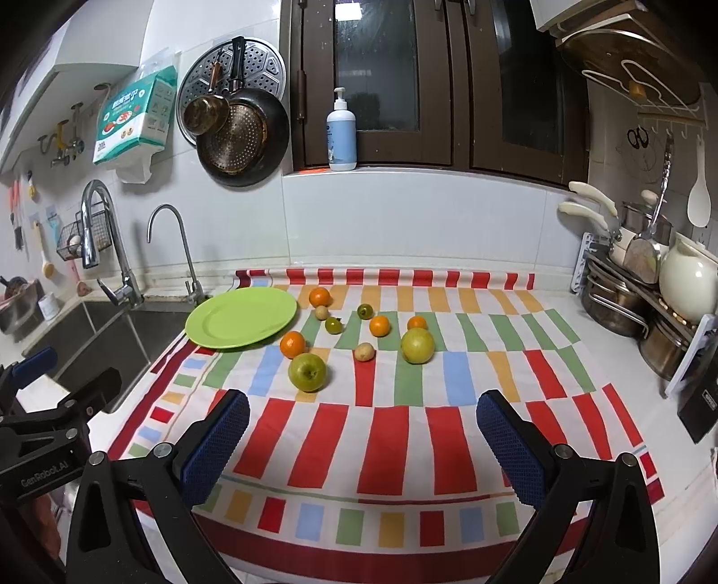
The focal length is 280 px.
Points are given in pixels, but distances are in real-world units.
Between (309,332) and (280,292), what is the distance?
0.468 feet

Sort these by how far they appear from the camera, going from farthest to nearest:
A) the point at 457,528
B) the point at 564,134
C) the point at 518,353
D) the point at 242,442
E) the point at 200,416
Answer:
1. the point at 564,134
2. the point at 518,353
3. the point at 200,416
4. the point at 242,442
5. the point at 457,528

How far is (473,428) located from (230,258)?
0.634 metres

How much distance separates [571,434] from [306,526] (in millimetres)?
322

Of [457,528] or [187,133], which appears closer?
[457,528]

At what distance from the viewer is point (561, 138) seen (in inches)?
18.08

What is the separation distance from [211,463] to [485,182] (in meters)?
0.610

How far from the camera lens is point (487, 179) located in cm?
49.4

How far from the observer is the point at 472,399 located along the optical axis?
0.324m

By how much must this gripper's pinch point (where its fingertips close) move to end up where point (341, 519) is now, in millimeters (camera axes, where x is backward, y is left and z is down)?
(-69, 21, 156)

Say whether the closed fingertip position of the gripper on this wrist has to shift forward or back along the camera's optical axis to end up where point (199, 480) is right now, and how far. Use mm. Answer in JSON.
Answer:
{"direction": "back", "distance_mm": 68}

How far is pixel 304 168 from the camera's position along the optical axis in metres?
0.571

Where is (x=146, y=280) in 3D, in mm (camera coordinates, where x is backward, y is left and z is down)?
(-663, 674, -87)

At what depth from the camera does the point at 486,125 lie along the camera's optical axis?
480 millimetres

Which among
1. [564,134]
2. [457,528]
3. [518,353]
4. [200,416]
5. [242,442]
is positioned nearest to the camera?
[457,528]

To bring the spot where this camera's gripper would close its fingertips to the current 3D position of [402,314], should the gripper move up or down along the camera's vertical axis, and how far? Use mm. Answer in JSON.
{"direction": "up", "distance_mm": 26}

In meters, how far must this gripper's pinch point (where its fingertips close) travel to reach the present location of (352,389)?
0.229

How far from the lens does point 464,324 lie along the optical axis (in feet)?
1.548

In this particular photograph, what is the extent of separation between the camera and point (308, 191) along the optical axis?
537 millimetres

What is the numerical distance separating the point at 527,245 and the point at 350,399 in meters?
0.524

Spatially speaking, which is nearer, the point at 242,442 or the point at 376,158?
the point at 242,442

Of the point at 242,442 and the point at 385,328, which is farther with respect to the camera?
the point at 385,328

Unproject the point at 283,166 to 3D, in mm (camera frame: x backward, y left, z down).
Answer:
(-519, 171, -305)

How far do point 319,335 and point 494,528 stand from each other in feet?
1.232

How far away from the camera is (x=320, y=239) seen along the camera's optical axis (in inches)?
23.27

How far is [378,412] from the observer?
1.029ft

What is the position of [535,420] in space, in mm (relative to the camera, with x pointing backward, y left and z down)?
(-279, -217, 140)
